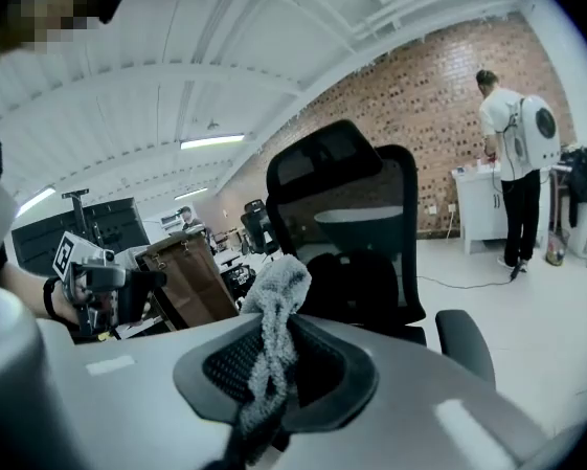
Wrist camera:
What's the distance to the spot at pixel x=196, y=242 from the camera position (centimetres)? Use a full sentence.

The distance from the camera to the spot at pixel x=196, y=242 is 63.7 centimetres.

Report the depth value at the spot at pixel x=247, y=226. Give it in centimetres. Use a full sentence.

The spot at pixel x=247, y=226 lies at roughly 234.9 centimetres from the camera.

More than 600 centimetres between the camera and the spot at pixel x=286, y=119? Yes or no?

no

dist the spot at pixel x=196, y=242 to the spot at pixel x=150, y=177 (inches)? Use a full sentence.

The distance separating the spot at pixel x=196, y=242 and the spot at pixel x=150, y=177 is roughly 168.8 inches.

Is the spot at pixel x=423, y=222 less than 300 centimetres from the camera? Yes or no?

yes

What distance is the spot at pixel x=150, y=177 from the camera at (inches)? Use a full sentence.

Looking through the camera, the spot at pixel x=150, y=177 is about 119.2 inches away.

